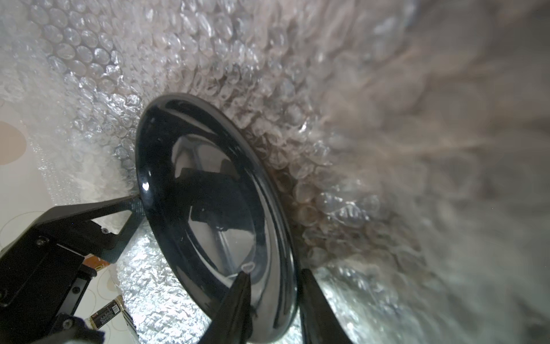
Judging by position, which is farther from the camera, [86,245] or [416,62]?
[86,245]

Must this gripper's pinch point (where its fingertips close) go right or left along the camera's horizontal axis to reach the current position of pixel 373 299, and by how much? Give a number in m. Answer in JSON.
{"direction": "right", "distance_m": 0.043}

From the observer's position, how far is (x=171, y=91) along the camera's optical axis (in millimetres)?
125

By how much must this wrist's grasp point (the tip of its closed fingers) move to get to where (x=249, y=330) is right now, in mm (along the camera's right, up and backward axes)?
(-13, -25, -2)

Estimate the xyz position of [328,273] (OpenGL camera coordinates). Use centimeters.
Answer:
(2.7, -4.7, -9.4)

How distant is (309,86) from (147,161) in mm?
127

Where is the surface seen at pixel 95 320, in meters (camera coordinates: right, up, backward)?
(-0.446, -0.349, -0.481)

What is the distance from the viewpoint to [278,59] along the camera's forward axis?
0.08 meters

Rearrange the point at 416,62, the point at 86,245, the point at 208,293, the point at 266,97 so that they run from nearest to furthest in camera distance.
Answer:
the point at 416,62 < the point at 266,97 < the point at 208,293 < the point at 86,245

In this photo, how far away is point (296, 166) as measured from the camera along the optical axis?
0.09 m

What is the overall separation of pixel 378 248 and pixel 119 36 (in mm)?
201

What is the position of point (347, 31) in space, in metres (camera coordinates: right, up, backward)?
(0.024, 0.042, -0.062)

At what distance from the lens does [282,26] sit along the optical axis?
0.07 metres

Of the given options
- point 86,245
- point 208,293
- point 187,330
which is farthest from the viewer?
point 187,330

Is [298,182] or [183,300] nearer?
[298,182]

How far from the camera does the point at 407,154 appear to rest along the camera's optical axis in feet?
0.20

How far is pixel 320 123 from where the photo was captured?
0.08m

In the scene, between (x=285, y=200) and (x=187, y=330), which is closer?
(x=285, y=200)

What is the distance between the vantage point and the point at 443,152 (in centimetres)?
5.7

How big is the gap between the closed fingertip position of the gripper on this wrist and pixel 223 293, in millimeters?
70

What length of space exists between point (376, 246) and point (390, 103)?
5.1 centimetres

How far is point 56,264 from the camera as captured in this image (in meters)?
0.16

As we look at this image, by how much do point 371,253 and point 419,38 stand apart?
0.07 meters

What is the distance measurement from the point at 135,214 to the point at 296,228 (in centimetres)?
15.7

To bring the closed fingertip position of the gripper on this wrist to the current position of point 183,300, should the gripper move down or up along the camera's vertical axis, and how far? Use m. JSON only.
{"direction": "down", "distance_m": 0.070}

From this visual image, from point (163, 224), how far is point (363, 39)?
178 millimetres

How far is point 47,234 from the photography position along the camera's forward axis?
0.515ft
